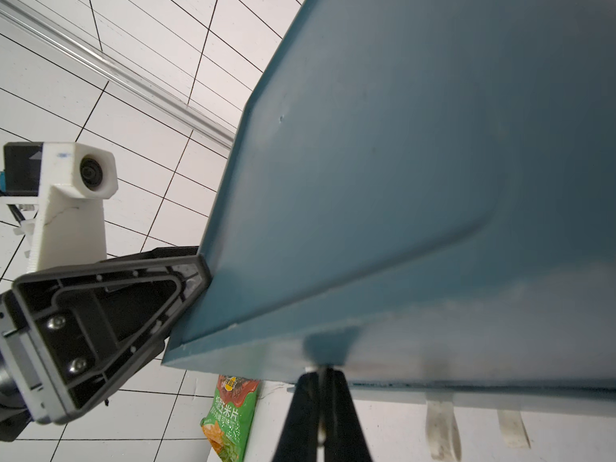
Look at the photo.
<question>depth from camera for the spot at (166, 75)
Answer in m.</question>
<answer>approx. 0.584m</answer>
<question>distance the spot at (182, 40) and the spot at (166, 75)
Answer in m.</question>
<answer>approx. 0.112m</answer>
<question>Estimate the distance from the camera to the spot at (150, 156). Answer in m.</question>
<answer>approx. 0.613m</answer>
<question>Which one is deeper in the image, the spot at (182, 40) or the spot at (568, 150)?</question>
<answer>the spot at (182, 40)</answer>
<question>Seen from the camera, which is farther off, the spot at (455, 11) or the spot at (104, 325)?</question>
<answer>the spot at (104, 325)</answer>
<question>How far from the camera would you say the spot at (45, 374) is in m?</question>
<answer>approx. 0.139m</answer>
